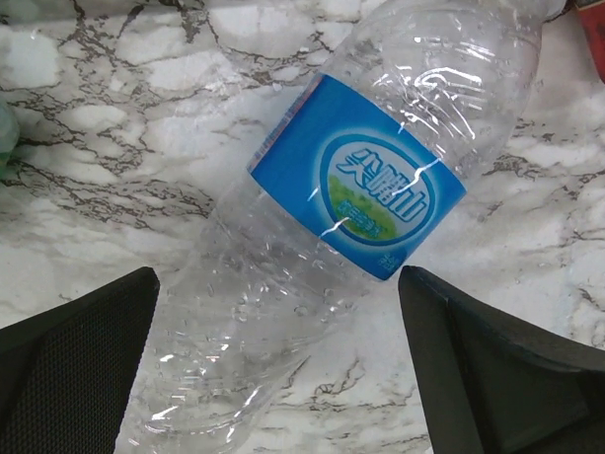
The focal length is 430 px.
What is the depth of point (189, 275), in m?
0.185
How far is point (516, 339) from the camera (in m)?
0.085
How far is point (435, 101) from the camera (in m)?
0.122
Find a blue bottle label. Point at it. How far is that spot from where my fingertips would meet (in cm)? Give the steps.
Where the fingertips would meet: pixel (277, 276), depth ≈ 14.9 cm
Blue bottle label: pixel (347, 172), depth ≈ 11.9 cm
Forward = object depth - fingertip depth = 11.9 - 14.9 = -3.0 cm
Right of the fingertips ≈ 2.1 cm
Down from the fingertips ≈ -3.2 cm
Straight-line distance = sqrt(forward^2 + right^2 + down^2) = sqrt((-3.0)^2 + 2.1^2 + (-3.2)^2) = 4.9 cm
